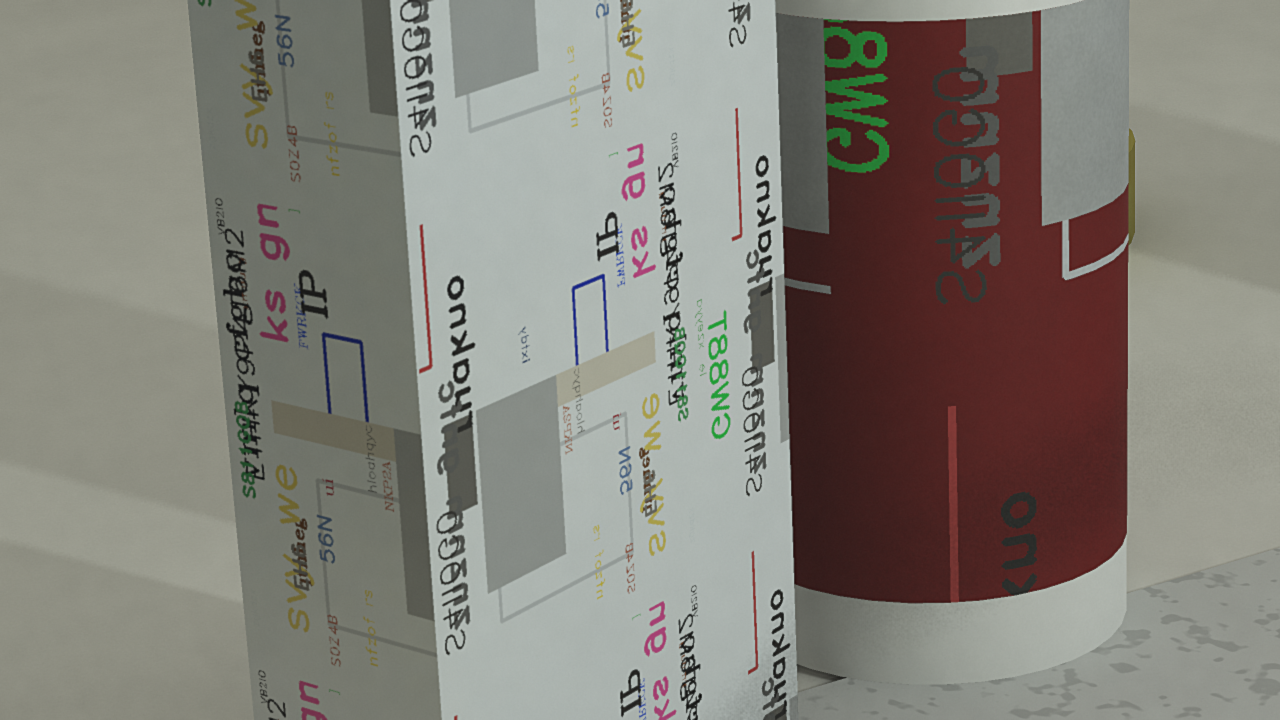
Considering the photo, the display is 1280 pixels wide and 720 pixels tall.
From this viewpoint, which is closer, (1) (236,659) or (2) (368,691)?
(2) (368,691)

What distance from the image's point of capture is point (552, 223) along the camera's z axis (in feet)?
1.437

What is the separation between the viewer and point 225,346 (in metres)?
0.442

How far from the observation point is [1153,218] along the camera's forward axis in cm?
79.9

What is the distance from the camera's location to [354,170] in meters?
0.416

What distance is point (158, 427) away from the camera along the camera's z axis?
0.680 m

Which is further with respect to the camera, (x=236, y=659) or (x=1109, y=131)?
(x=236, y=659)

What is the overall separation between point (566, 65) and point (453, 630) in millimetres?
80

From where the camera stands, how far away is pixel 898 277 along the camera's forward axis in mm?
509

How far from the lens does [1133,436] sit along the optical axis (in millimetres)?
647

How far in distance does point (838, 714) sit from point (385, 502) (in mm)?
121

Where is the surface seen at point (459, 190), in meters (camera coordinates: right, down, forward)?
(-0.024, -0.023, 0.421)

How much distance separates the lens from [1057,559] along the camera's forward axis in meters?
0.531

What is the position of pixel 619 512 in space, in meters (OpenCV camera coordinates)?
(-0.003, 0.023, 0.462)

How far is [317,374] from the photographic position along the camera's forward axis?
0.432 metres

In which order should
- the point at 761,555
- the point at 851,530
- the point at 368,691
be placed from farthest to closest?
the point at 851,530 → the point at 761,555 → the point at 368,691

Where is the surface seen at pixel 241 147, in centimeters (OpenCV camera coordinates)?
(-5.5, -2.9, 42.8)

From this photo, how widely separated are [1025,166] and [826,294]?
0.128 feet

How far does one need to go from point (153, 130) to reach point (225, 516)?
33.3cm

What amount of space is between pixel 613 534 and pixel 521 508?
0.023 m

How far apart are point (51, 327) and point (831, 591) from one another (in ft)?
0.937

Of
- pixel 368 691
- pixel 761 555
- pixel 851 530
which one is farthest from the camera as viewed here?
pixel 851 530

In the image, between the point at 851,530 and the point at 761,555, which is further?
the point at 851,530
